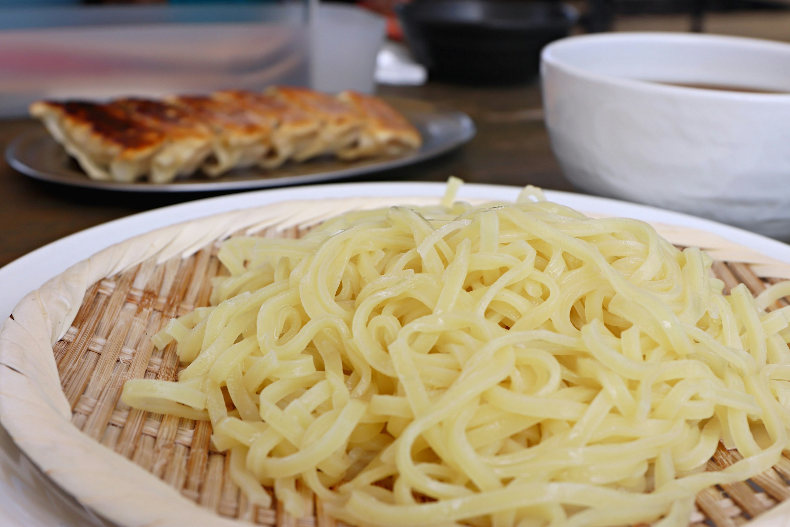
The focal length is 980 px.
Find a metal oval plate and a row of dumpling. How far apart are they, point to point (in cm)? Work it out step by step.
Metal oval plate: at (312, 171), depth: about 46.0 cm
Row of dumpling: at (223, 130), depth: about 45.3 cm
Offset in the image plane: about 4.5 cm
Depth offset = 46.0 - 45.3 = 0.7 cm
Total distance = sqrt(offset in the image plane^2 + depth offset^2) = sqrt(4.5^2 + 0.7^2) = 4.6 cm
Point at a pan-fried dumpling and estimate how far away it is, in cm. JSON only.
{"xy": [101, 137], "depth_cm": 43.8}
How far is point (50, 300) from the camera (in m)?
0.293
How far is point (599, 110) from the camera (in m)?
0.391
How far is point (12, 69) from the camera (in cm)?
53.9
